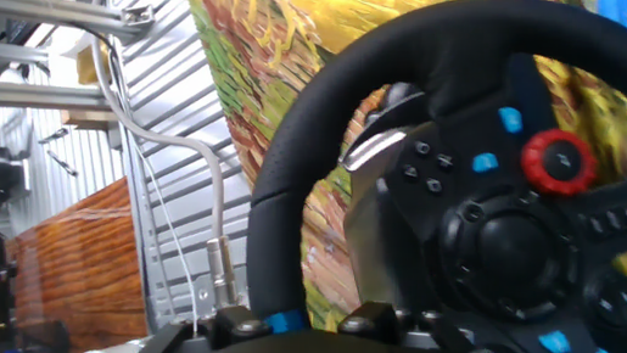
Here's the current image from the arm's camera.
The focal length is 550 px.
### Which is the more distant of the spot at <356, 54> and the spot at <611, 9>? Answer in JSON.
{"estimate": "spot at <611, 9>"}

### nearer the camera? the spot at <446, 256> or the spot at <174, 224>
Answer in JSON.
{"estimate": "spot at <446, 256>"}

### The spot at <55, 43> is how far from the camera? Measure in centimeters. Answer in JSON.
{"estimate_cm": 112.8}

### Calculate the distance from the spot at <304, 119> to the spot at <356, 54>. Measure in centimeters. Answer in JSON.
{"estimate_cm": 4.6}

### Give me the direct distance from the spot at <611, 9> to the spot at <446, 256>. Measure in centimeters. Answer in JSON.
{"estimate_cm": 24.1}

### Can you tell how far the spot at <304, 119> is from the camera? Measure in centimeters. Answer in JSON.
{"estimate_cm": 28.5}

